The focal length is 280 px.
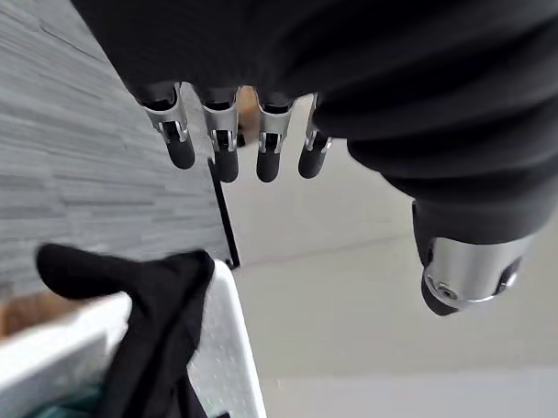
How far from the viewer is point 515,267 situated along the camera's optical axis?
137mm

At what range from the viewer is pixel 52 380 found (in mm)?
152

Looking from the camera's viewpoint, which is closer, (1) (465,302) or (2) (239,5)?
(2) (239,5)

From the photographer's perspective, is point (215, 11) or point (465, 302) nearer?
point (215, 11)

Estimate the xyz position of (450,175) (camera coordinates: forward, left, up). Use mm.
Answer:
(89, -55, 11)

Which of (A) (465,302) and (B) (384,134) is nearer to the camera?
(B) (384,134)

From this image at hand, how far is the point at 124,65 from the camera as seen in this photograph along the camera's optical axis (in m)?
0.079

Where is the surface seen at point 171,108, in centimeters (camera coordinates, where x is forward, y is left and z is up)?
(12.8, 4.9, 4.5)

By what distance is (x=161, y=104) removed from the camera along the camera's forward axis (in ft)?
0.404

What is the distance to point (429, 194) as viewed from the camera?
105 mm

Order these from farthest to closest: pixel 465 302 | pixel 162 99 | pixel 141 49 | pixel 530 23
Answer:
pixel 465 302 > pixel 162 99 > pixel 141 49 > pixel 530 23

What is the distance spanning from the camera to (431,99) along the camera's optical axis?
0.075 meters

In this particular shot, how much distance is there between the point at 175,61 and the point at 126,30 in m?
0.012

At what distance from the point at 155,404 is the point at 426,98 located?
19.9 centimetres

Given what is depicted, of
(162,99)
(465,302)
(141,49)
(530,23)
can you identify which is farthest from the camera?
(465,302)

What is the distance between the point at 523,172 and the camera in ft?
0.277

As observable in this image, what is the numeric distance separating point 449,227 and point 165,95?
5.11 inches

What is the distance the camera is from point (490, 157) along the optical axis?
80 millimetres

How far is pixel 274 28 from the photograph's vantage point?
6.2 cm

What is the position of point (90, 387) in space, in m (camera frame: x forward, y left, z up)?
(0.172, 0.119, -0.113)

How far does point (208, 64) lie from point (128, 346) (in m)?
0.181

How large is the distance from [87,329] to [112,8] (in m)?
0.182
